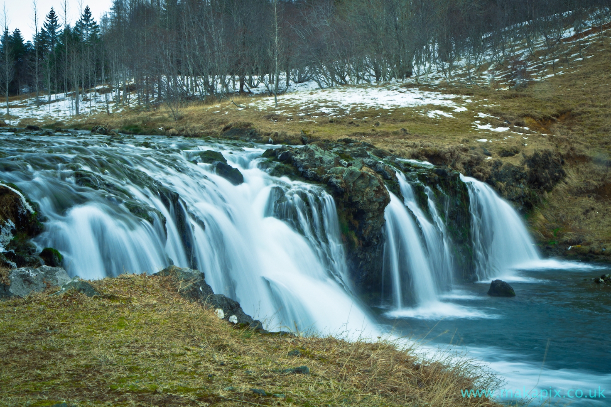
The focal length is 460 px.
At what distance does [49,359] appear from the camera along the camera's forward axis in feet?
11.7

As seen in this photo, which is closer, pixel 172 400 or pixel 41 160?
pixel 172 400

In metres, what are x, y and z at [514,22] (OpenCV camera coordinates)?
(24.61, -21.31, 54.47)

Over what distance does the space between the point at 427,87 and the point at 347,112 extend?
40.0 feet

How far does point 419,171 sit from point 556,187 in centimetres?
876

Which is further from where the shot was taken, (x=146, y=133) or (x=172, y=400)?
(x=146, y=133)

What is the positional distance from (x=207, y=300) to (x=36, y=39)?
223 feet

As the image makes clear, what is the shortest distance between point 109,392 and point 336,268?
350 inches

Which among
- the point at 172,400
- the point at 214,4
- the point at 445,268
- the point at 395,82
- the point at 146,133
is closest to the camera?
the point at 172,400

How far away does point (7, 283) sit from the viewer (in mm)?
5078

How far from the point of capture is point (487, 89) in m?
37.6

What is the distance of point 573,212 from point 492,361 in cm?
1435

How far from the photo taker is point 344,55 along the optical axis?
45292 millimetres

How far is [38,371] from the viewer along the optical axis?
3350mm

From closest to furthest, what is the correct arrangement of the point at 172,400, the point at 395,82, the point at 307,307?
the point at 172,400 → the point at 307,307 → the point at 395,82

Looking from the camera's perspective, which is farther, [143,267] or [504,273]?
[504,273]

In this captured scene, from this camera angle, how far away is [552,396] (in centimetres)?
661

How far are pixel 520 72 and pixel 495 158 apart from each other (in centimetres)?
2488

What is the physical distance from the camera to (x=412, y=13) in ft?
144

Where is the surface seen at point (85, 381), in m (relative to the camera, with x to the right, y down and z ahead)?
(-1.55, 1.25, 3.26)

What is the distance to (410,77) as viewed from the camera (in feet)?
156

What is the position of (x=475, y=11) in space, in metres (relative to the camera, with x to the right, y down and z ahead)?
(21.16, -23.82, 57.54)

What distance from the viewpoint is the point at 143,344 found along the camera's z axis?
13.2ft
